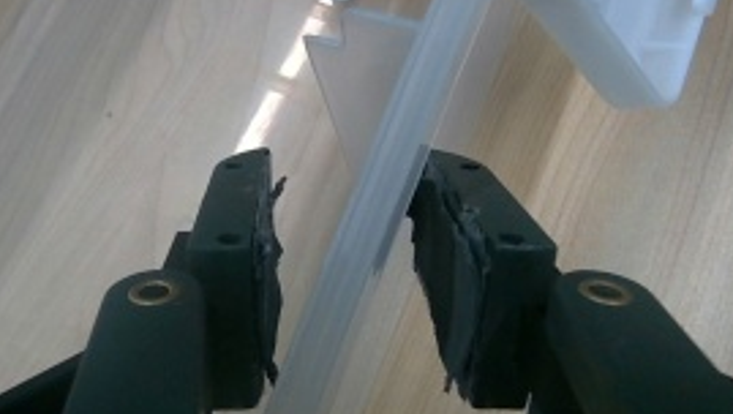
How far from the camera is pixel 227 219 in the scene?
3.42 inches

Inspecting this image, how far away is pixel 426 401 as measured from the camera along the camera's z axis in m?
0.156

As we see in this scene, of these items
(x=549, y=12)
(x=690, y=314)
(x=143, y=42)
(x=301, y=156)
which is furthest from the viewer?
(x=143, y=42)

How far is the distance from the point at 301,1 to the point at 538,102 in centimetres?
8.6

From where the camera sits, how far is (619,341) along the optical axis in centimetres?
6.9

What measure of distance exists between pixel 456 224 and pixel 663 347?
33mm

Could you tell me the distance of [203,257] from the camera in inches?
3.10

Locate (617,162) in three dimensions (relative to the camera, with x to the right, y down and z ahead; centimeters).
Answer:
(7.0, -1.3, 17.4)

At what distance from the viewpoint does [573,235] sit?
16.8cm

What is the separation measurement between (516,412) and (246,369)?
0.308 feet

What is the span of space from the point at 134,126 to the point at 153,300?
135mm

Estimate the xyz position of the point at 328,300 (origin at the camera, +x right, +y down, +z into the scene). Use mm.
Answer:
(-6, 14, 87)

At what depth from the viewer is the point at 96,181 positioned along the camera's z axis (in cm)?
18.7

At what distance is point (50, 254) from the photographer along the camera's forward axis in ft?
0.590

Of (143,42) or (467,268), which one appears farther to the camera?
(143,42)

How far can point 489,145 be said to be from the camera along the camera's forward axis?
17.9 centimetres

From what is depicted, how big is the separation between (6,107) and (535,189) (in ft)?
0.595

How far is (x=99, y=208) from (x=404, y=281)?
100 millimetres

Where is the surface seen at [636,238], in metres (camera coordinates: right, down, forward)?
(0.072, 0.008, 0.166)

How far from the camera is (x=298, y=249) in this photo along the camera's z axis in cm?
17.3

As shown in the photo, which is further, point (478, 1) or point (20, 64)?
point (20, 64)

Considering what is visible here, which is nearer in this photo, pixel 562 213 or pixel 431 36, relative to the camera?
pixel 431 36

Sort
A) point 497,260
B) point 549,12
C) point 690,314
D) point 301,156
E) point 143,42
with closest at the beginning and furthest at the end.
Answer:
point 497,260 → point 549,12 → point 690,314 → point 301,156 → point 143,42
